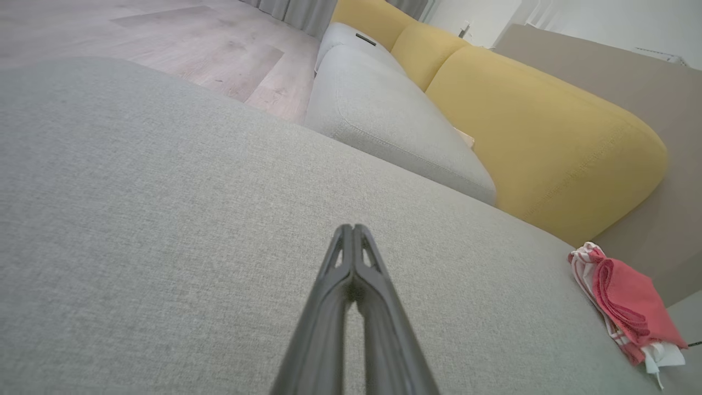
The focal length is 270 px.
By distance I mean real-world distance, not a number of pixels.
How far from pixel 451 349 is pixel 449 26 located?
109.75 inches

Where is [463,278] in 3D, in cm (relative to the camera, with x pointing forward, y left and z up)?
(28.3, -12.0, -7.3)

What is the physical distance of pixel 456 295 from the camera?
258mm

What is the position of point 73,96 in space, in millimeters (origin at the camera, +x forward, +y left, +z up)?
(238, 261, 106)

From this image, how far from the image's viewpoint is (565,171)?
2.254ft

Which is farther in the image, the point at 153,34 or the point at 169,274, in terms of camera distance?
the point at 153,34

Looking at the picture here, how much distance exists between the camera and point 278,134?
13.76 inches

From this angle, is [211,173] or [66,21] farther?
[66,21]

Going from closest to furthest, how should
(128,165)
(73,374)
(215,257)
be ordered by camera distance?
(73,374) < (215,257) < (128,165)

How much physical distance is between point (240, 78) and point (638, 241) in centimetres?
170.1

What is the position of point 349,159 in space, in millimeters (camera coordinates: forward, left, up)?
(382, 2, 71)

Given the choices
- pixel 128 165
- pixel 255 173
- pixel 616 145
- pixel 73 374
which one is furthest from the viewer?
pixel 616 145

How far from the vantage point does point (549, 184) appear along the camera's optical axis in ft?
2.341

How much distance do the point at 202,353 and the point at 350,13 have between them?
2951mm

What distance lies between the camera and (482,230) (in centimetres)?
39.3

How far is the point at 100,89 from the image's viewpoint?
0.264m

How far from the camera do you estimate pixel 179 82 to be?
0.353m

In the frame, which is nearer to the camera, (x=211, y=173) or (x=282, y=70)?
(x=211, y=173)

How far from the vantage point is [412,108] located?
89.0cm

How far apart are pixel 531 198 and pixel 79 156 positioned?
2.974ft

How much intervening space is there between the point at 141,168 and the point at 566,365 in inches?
17.06

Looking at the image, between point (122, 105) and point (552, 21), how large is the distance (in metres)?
2.160

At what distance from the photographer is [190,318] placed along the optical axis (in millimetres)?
150
